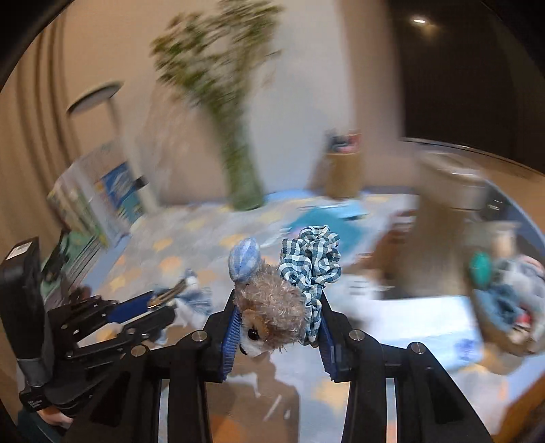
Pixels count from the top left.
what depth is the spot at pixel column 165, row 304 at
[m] Its depth is about 0.14 m.
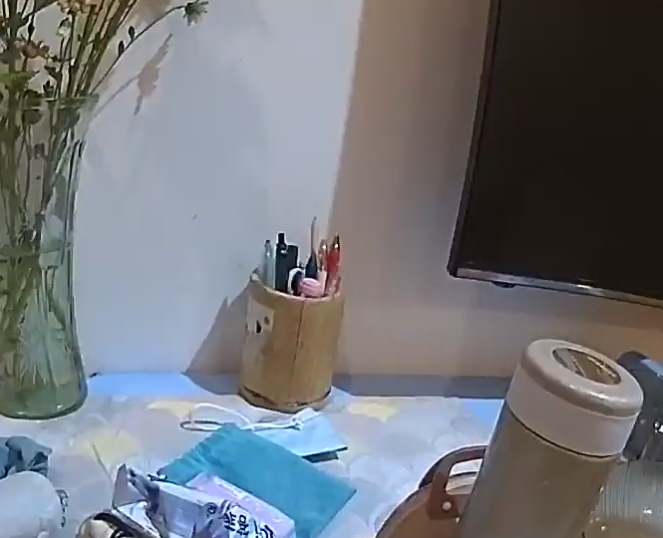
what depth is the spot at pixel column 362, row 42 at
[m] Its depth is about 0.57 m.
